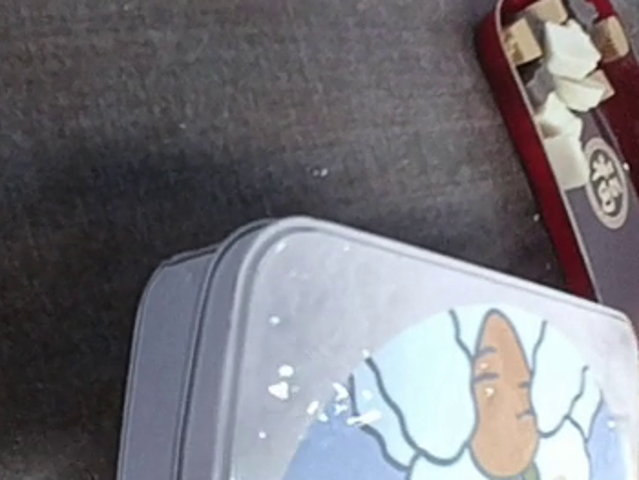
How much farther into the scene does the point at (84, 380) lie than the point at (229, 311)?
A: 64 millimetres
B: 33 millimetres
C: 17 millimetres
B
please estimate depth for the point at (298, 417)
A: 129 millimetres
B: 80 millimetres
A
Seen from the camera, which is farther off, the point at (506, 31) or the point at (298, 457)?
A: the point at (298, 457)
B: the point at (506, 31)
B
Need the farther of the point at (48, 258) and the point at (484, 33) from the camera.
A: the point at (48, 258)
B: the point at (484, 33)
B
Judging from the image, how far is the point at (48, 258) from the point at (484, 33)?
A: 224 millimetres
B: 381 millimetres
A
